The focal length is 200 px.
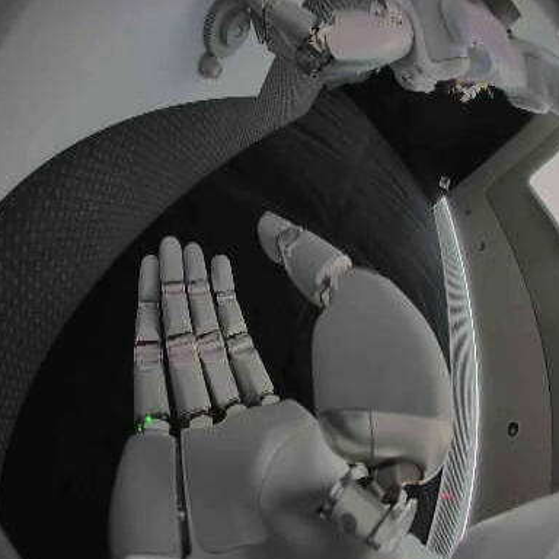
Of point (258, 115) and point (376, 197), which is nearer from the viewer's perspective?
point (258, 115)

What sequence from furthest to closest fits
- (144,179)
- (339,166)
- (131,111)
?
(339,166), (144,179), (131,111)

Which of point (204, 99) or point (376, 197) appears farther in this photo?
point (376, 197)

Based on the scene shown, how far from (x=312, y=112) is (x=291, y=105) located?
1.091m

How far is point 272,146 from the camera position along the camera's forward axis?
104.5 centimetres

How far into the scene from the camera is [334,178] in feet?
4.071

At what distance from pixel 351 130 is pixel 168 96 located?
1896mm

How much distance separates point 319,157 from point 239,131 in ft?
3.417

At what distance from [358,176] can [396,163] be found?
0.995m

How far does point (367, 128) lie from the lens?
177.3 centimetres

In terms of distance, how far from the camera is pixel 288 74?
337 millimetres

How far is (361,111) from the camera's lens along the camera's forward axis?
1.848 meters

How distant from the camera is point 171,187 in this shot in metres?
0.256

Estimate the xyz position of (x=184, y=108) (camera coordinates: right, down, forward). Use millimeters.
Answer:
(-110, -161, 181)

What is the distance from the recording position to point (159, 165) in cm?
20.5

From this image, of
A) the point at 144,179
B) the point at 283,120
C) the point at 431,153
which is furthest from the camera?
the point at 431,153

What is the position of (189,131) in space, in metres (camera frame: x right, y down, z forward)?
(-0.118, -0.159, 0.219)

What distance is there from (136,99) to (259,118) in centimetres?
31.5

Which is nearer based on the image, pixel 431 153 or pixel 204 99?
pixel 204 99

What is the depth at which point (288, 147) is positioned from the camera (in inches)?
43.65

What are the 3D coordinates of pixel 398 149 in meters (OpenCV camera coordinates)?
(1.463, -1.307, 1.983)

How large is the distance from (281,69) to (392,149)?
7.755 ft

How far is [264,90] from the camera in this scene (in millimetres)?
307
